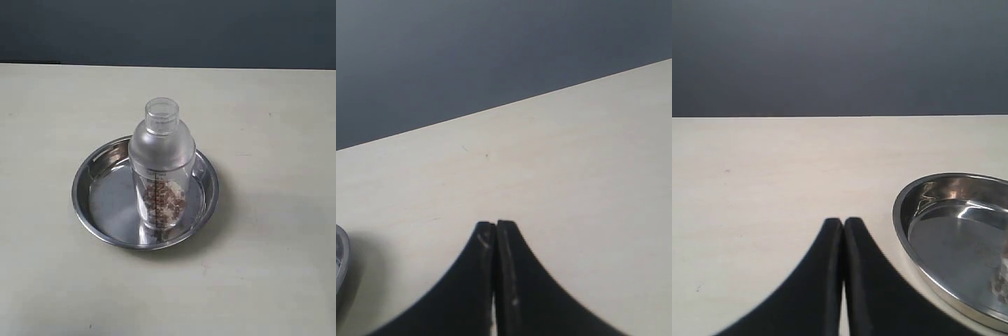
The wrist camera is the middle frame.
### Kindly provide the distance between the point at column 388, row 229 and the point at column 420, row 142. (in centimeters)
My estimate is 20.8 cm.

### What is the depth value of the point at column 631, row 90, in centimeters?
Approximately 54.2 cm.

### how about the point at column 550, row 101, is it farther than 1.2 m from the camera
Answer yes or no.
no

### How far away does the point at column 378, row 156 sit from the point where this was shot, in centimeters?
The point at column 378, row 156 sits about 60.1 cm away.

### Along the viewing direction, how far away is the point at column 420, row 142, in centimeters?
The point at column 420, row 142 sits about 59.6 cm away.

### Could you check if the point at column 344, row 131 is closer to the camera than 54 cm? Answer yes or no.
no

